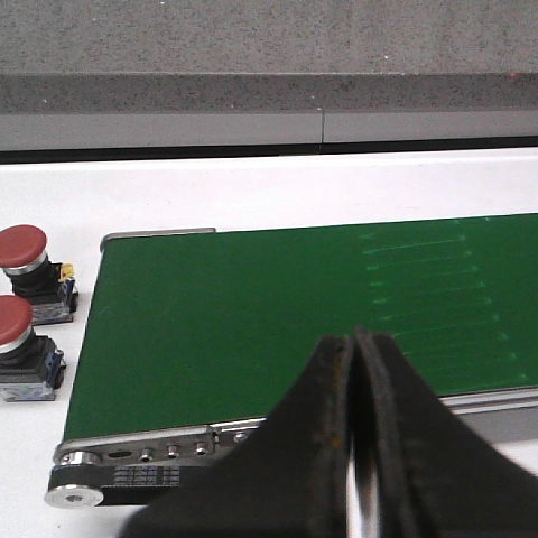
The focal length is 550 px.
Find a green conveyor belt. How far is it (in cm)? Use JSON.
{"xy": [206, 324], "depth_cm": 34.5}
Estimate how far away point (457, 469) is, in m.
0.066
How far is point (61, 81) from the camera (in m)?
0.494
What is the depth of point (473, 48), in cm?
57.2
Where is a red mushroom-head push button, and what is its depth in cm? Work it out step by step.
Pixel: (11, 314)
Edge pixels: (11, 296), (11, 350)
Apparent size = 350 - 296 = 54 px
Real size: about 3.3 cm
Depth = focal length * real size / apparent size = 550 * 3.3 / 54 = 33.6 cm
